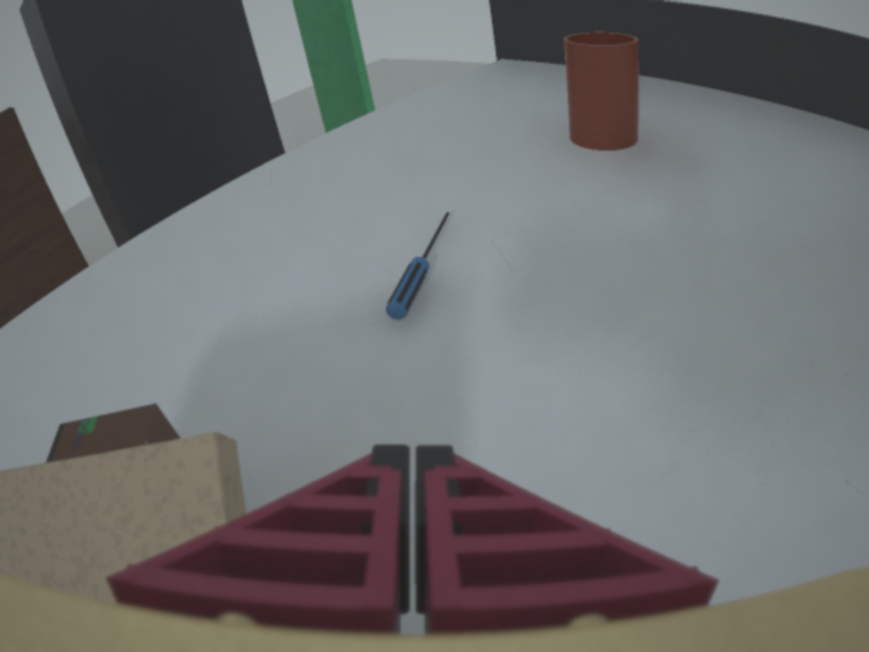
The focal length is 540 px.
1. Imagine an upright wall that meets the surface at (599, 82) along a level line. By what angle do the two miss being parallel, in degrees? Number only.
0
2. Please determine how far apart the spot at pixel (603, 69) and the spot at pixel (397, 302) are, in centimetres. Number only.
29.7
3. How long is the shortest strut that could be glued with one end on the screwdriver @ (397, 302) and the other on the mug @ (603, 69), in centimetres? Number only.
17.9
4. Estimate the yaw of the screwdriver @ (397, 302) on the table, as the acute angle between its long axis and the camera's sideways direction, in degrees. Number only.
73
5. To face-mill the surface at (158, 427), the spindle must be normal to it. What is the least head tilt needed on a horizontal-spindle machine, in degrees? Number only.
1
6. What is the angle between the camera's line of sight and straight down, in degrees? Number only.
50
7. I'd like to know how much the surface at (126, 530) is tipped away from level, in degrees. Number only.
29
